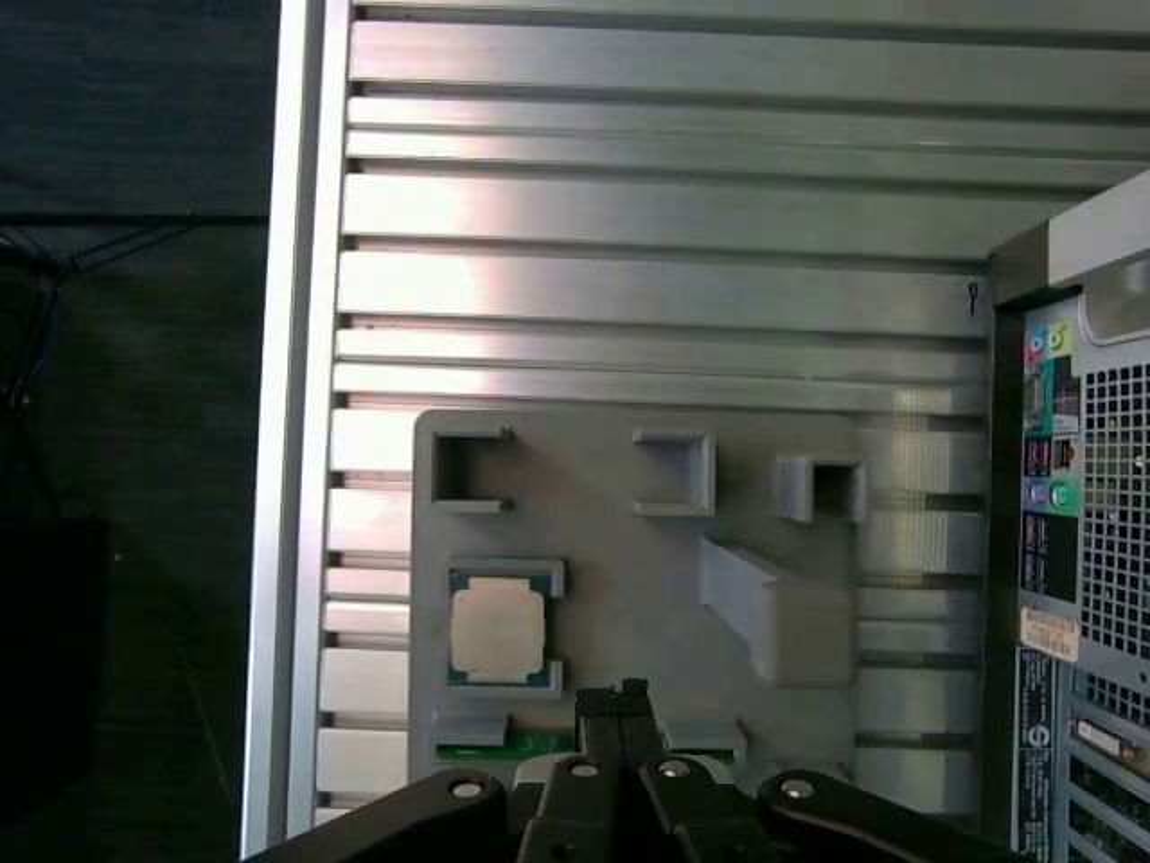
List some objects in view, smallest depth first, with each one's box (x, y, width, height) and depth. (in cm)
- computer tower: [981, 176, 169, 687]; 32.8 cm
- gray plastic tray: [410, 410, 454, 374]; 34.9 cm

